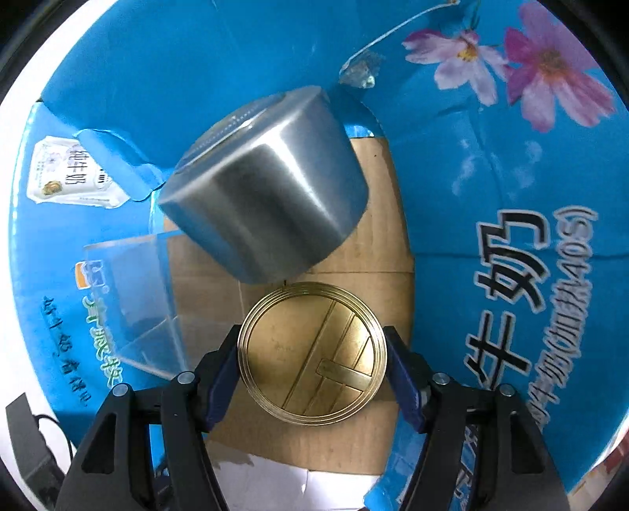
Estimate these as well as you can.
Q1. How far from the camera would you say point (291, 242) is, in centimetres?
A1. roughly 7.4 cm

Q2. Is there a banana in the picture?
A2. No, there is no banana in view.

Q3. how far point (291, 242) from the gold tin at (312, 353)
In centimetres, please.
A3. roughly 5.3 cm

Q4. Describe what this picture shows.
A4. A black gripper reaches toward a round gold object, with a silver metal cup, a clear plastic box, a small white packet and brown cardboard lying on blue printed packaging.

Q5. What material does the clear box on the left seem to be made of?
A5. Transparent plastic

